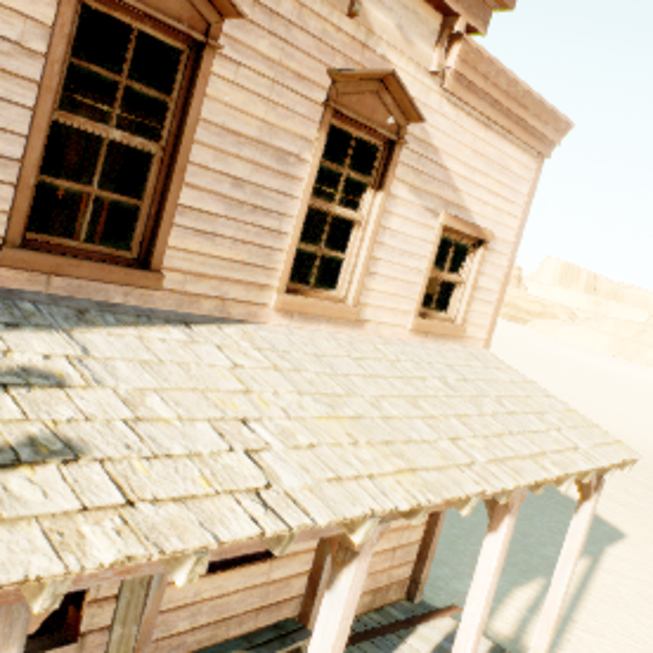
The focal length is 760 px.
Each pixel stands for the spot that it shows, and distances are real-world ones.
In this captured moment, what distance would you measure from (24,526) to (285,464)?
1.77 m

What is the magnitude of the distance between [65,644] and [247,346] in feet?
9.07

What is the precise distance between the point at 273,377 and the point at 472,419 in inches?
90.1

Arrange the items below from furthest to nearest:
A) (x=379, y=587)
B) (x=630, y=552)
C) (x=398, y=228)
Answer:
(x=630, y=552), (x=379, y=587), (x=398, y=228)

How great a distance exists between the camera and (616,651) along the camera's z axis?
38.0 ft

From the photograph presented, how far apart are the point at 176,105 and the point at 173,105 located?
2 cm

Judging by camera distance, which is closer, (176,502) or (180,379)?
(176,502)

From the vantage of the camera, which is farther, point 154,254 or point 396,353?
point 396,353

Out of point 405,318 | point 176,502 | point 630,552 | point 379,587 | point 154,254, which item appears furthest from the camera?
point 630,552

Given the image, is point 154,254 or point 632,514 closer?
point 154,254

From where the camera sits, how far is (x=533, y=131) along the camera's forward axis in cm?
930

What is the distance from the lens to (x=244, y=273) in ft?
20.7

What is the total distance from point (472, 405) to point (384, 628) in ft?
11.5

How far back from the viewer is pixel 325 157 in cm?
704

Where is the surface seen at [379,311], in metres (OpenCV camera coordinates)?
(0.56, -0.17, 8.00)

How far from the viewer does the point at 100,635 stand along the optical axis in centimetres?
622

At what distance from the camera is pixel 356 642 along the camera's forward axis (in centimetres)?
876

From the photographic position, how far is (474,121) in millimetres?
8376

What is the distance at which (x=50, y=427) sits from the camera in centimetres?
359

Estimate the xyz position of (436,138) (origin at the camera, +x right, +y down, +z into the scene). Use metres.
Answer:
(1.14, -1.97, 7.91)

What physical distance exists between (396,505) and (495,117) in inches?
214

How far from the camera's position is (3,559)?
2701 mm

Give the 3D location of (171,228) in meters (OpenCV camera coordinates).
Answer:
(-1.15, -0.73, 5.57)
